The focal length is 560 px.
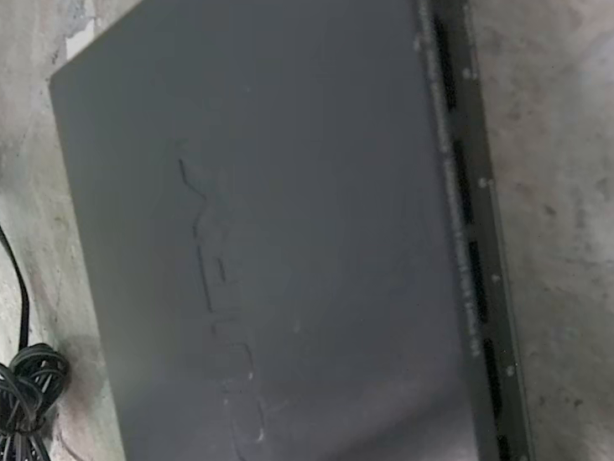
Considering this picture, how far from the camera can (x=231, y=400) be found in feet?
0.359

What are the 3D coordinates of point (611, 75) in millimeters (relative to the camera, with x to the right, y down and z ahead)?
(45, -21, 82)

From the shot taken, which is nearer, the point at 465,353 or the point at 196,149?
the point at 465,353

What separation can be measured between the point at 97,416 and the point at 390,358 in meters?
0.157

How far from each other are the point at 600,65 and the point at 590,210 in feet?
0.065

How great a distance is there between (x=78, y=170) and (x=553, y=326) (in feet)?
0.362

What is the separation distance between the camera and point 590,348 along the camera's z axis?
85 mm

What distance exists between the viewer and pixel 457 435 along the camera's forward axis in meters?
0.076

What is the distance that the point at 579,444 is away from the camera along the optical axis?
0.087m

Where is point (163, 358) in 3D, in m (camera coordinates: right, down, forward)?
(-0.031, 0.027, 0.125)

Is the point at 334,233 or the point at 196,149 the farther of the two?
the point at 196,149

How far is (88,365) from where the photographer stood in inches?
8.14

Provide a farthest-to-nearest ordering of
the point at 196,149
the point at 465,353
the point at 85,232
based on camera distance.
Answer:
the point at 85,232 > the point at 196,149 > the point at 465,353

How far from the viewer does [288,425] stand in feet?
0.325

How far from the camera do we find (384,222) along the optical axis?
0.271 ft

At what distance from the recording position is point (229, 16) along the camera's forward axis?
0.103m

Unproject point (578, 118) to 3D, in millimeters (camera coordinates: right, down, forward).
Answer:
(42, -15, 86)

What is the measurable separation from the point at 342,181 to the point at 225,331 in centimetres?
3.9

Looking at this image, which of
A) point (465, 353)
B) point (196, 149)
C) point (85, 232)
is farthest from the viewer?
point (85, 232)

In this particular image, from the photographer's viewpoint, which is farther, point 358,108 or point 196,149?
point 196,149

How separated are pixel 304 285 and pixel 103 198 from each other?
0.206 feet

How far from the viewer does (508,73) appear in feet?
0.306
